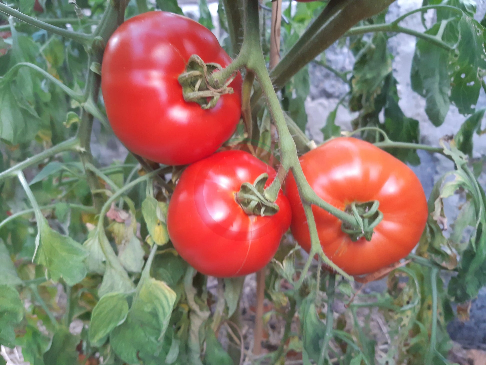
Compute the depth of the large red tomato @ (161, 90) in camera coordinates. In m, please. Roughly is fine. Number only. 0.19
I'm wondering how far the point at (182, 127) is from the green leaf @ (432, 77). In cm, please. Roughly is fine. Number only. 20
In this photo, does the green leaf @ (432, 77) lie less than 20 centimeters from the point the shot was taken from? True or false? false
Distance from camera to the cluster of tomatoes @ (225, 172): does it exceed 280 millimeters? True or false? false
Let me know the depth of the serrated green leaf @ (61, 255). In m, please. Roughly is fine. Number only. 0.20
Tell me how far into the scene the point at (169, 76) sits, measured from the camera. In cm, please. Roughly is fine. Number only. 19
